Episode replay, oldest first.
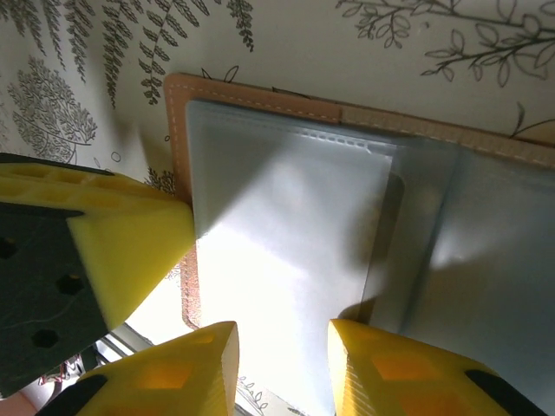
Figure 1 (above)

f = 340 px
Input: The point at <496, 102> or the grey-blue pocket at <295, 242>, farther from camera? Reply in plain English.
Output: In terms of distance to the camera, between the point at <496, 102> and the grey-blue pocket at <295, 242> the larger belongs to the grey-blue pocket at <295, 242>.
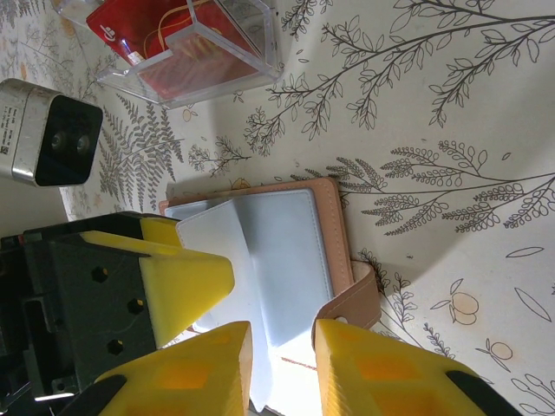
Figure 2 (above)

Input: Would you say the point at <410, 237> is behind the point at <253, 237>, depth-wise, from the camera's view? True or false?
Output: false
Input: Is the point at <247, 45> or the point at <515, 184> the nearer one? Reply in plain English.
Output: In this photo, of the point at <247, 45> and the point at <515, 184>, the one closer to the camera is the point at <515, 184>.
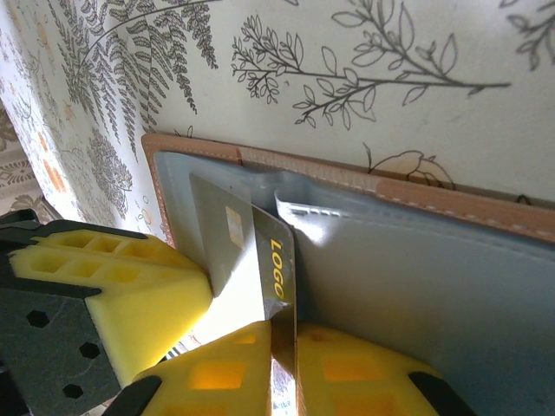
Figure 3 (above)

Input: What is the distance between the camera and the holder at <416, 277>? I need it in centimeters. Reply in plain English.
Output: Seen from the camera, the holder at <416, 277> lies at a depth of 6.3 cm.
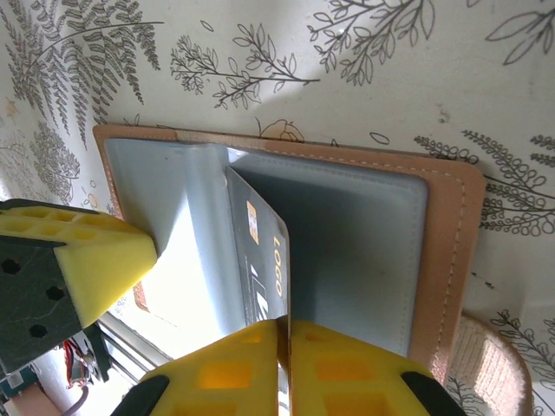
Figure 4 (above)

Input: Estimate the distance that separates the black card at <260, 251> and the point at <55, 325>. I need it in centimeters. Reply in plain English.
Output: Measured point to point, the black card at <260, 251> and the point at <55, 325> are 8.8 cm apart.
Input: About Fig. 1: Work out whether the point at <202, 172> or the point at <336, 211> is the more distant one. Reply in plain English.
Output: Of the point at <202, 172> and the point at <336, 211>, the one sitting further away is the point at <202, 172>.
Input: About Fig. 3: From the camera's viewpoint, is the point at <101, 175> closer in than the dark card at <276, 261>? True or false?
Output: false
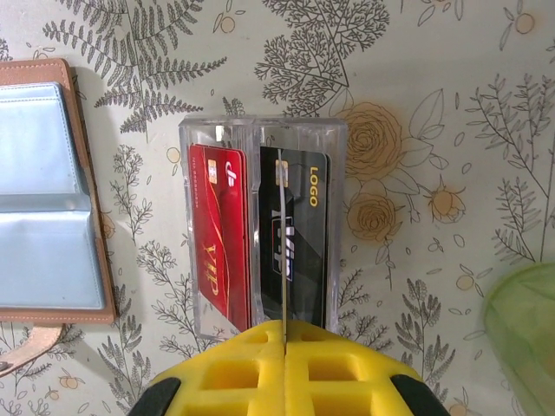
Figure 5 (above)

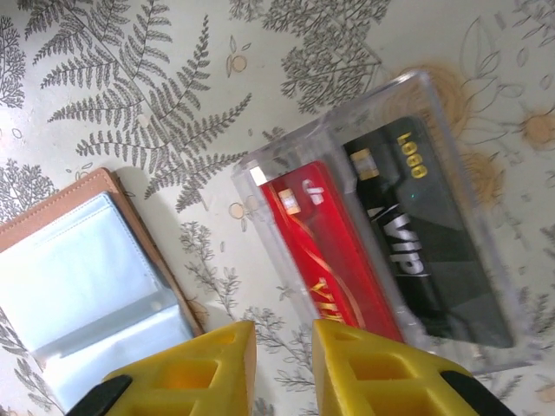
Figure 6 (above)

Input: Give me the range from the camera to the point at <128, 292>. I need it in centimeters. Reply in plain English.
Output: The z-distance from the camera to the point at <128, 292> is 18.3 cm.
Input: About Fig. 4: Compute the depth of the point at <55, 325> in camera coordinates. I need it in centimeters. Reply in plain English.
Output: The camera sees the point at <55, 325> at a depth of 13.0 cm.
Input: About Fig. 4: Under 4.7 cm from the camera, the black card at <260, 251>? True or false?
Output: false
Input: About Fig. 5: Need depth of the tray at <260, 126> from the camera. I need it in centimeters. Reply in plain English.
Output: The camera is separated from the tray at <260, 126> by 12.9 cm.
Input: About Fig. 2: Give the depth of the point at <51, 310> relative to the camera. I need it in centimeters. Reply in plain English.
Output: The picture puts the point at <51, 310> at a depth of 12.9 cm.
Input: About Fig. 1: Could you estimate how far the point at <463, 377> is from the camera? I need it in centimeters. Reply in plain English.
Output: The estimated depth of the point at <463, 377> from the camera is 6.1 cm.
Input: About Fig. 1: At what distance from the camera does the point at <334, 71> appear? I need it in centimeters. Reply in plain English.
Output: The depth at the point at <334, 71> is 7.6 cm.
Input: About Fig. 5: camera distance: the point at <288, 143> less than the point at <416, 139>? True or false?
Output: true
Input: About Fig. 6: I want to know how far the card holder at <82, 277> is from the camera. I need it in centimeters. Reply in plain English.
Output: The card holder at <82, 277> lies at roughly 18.5 cm from the camera.
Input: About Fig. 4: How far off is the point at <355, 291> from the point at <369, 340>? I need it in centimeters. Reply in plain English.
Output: From the point at <369, 340> to the point at <355, 291> it is 1.8 cm.
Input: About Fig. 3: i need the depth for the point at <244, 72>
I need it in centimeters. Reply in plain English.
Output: The range from the camera to the point at <244, 72> is 8.2 cm.
